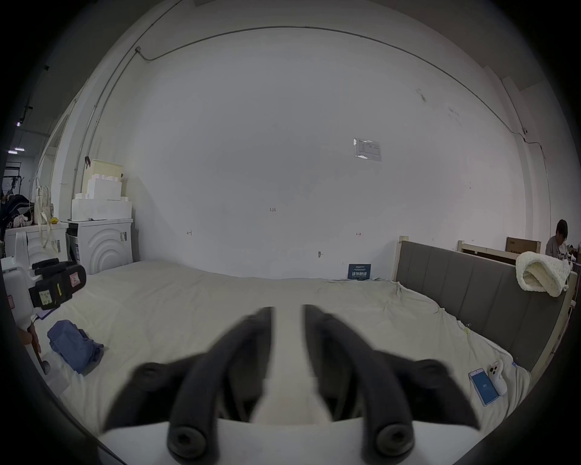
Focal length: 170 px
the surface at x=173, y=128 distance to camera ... 1.088 m
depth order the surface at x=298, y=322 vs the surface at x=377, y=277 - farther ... The surface at x=377, y=277
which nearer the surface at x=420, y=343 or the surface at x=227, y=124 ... The surface at x=420, y=343
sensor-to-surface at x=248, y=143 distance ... 1.099 m
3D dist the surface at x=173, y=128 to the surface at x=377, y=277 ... 2.085 m
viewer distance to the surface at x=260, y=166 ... 1.113 m
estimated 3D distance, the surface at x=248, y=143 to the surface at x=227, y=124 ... 0.260 m
